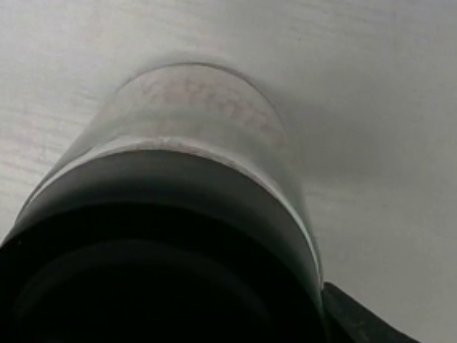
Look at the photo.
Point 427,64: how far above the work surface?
Its height is 0.0 inches.
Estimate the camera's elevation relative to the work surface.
It's 7.8 inches up.
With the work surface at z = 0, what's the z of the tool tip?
The drop is 2.6 inches.
